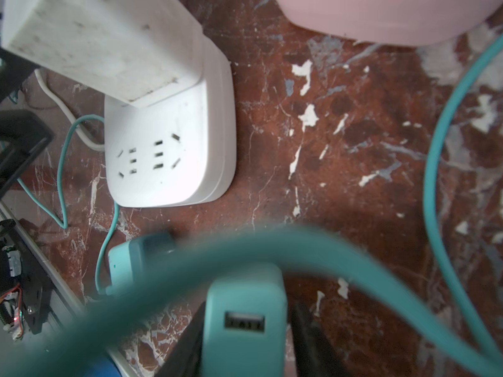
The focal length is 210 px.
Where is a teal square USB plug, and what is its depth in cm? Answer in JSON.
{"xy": [246, 286], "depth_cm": 6.8}
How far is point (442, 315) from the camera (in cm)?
8.4
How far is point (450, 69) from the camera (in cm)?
8.4
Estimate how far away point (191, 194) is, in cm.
11.3
